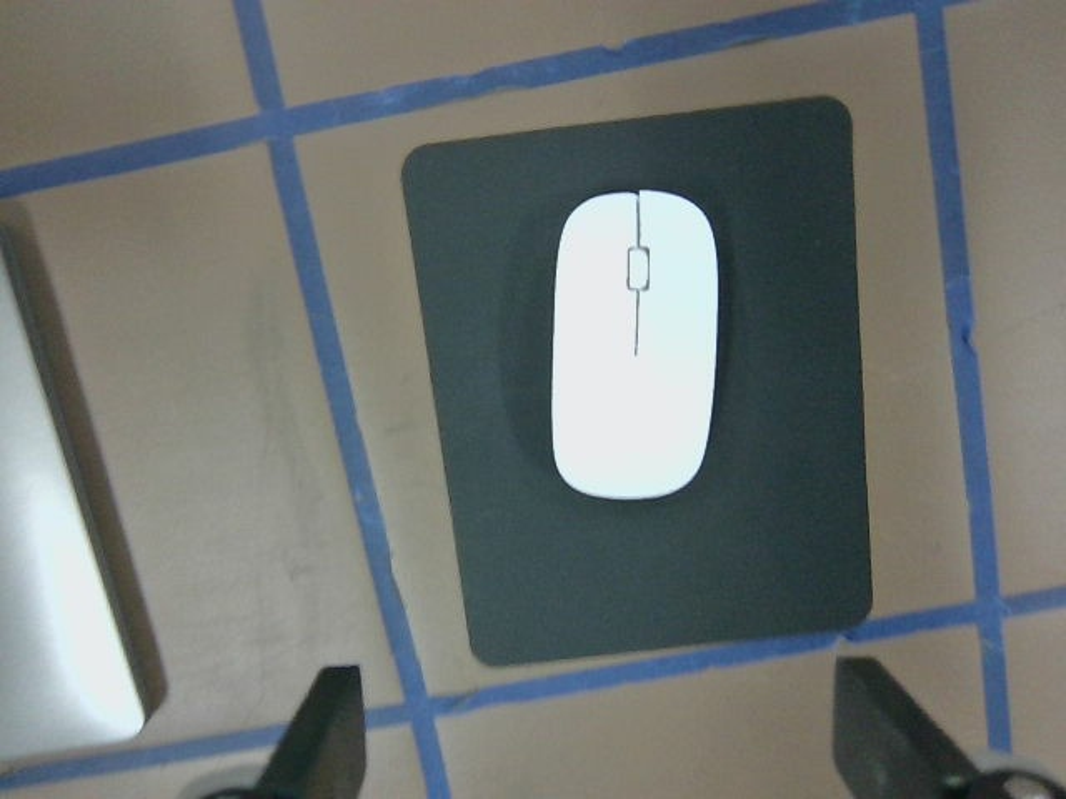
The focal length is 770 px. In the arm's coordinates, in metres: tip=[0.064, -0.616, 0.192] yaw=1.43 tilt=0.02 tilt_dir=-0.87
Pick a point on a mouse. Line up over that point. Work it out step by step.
Mouse: pixel (635, 325)
Going straight down, the gripper lands at: (570, 484)
Gap right in the picture ≈ 0.026 m
Gap up in the picture ≈ 0.071 m
Picture right, in the arm's axes = (cos(yaw), sin(yaw)) = (cos(1.43), sin(1.43)) = (0.140, 0.990)
Picture up, in the arm's axes = (-sin(yaw), cos(yaw)) = (-0.990, 0.140)
Move = gap right · picture right + gap up · picture up = 0.026 · (0.140, 0.990) + 0.071 · (-0.990, 0.140) = (-0.067, 0.036) m
Goal = tip + move = (0.064, -0.616) + (-0.067, 0.036) = (-0.003, -0.580) m
Length of the move = √((-0.067)² + 0.036²) = 0.076 m
Lined up before moving (within 0.02 m)? 0.076 ≥ 0.02, so no
